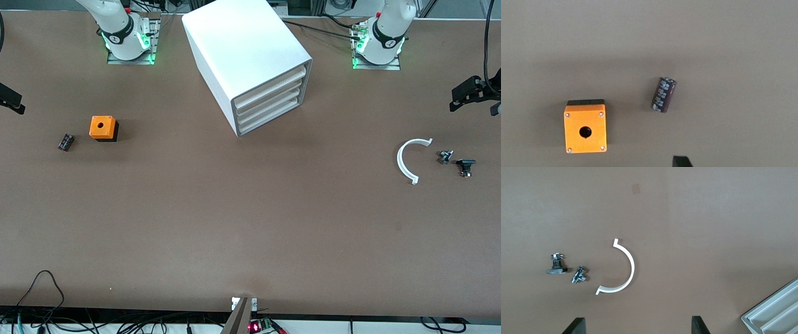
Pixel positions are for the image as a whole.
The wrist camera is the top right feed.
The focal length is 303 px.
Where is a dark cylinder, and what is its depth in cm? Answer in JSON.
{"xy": [665, 94], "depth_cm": 55.2}
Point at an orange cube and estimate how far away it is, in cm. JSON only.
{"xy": [586, 128], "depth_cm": 53.7}
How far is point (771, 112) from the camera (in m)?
0.590
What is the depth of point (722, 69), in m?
0.573
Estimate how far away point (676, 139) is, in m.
0.595
